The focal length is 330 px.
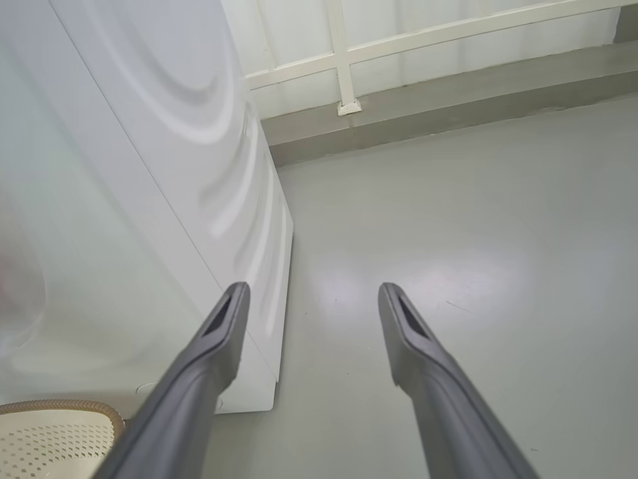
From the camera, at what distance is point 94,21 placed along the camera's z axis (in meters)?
0.221

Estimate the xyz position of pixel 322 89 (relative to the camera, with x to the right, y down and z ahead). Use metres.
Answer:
(0.008, -0.503, 1.144)

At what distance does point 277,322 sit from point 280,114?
89.9cm

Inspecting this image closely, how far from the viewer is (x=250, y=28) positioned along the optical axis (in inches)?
40.51

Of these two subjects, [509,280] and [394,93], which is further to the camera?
[394,93]

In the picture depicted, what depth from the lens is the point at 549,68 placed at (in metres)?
1.018

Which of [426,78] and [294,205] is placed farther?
[426,78]

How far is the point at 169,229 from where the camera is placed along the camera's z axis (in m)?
0.269

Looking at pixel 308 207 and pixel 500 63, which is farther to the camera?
pixel 500 63

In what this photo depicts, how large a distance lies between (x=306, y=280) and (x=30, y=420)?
18.47 inches

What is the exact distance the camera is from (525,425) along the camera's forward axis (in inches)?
15.02

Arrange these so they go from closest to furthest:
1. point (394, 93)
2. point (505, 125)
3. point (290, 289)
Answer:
1. point (290, 289)
2. point (505, 125)
3. point (394, 93)

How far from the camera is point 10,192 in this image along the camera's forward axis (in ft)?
0.679

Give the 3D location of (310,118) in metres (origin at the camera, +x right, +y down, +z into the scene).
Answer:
(-0.032, -0.405, 1.132)

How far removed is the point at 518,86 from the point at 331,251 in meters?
0.744

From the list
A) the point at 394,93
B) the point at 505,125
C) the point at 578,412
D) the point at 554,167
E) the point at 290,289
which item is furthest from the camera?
the point at 394,93

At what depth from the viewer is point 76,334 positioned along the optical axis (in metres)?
0.306

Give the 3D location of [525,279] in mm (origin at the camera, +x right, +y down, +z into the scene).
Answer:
(337, 65, 545)

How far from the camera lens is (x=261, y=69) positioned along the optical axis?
109.1 cm

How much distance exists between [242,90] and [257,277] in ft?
1.054

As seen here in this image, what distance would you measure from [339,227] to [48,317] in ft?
1.856

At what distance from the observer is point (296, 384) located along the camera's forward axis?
482mm

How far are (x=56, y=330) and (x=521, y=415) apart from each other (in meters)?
0.532
